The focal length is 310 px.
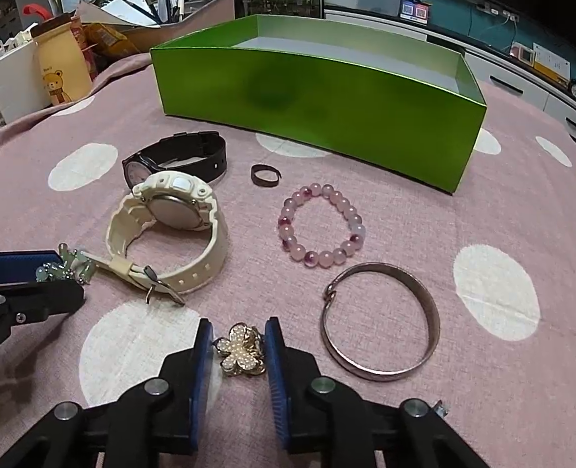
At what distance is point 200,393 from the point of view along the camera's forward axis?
0.256 ft

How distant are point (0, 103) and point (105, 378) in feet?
1.454

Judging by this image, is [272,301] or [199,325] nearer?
[199,325]

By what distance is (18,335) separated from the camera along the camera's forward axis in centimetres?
11.5

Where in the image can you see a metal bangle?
(383, 321)

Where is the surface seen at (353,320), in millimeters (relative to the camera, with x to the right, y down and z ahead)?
(32, 40, 140)

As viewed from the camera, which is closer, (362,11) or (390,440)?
(390,440)

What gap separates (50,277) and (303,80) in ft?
0.680

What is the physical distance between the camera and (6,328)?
8.3 centimetres

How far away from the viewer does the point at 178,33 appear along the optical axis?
1.310ft

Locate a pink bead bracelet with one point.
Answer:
[322, 224]

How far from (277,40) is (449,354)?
411mm

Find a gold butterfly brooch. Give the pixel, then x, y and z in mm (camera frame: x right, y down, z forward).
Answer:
(240, 350), at (-18, 47, 119)

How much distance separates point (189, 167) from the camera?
7.12 inches

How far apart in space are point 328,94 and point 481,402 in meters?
0.207

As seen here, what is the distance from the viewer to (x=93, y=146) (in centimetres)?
24.2

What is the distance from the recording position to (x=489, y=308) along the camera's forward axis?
0.476ft

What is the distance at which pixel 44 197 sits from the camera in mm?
193

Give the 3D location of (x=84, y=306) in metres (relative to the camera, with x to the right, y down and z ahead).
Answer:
(-0.107, 0.038, 0.134)

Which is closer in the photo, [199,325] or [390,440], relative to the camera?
[390,440]
